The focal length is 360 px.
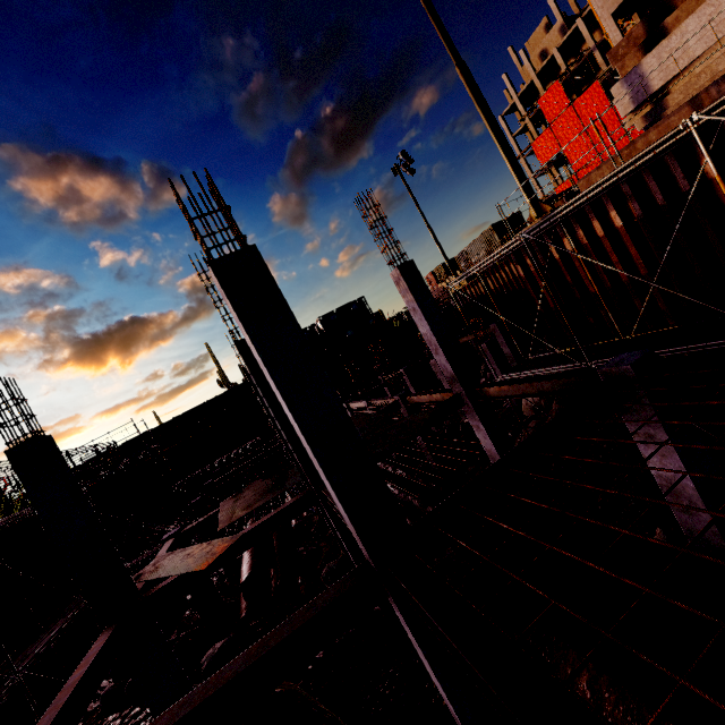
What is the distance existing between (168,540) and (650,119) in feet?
64.7

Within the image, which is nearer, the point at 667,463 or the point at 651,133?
the point at 667,463

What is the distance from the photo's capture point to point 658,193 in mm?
8117

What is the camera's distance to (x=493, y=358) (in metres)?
16.9

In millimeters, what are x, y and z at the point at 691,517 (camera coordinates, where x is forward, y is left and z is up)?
(6145, -5578, -2621)

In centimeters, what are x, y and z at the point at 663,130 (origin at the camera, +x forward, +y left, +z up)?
(864, -717, 552)

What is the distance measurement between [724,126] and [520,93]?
216 ft

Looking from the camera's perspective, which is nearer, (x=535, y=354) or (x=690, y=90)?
(x=690, y=90)

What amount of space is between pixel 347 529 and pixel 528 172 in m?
70.5

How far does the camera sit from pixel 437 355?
35.7 ft

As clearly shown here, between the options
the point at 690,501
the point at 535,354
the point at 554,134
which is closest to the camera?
the point at 690,501

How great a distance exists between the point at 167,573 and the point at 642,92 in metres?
17.7

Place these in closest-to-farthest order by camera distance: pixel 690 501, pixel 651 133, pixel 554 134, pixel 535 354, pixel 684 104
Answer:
pixel 690 501 < pixel 684 104 < pixel 651 133 < pixel 535 354 < pixel 554 134

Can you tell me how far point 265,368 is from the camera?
424 cm

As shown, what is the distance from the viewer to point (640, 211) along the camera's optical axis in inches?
338

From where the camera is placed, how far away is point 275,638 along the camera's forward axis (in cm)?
409

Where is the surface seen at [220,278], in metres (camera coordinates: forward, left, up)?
(4.22, 1.66, 0.98)

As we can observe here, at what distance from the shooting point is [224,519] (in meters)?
10.9

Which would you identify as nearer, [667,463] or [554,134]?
[667,463]

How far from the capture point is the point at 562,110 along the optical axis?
5125 cm

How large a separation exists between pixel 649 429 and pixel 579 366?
443 cm

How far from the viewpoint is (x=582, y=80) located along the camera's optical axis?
52781 mm

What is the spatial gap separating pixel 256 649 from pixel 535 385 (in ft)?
23.6
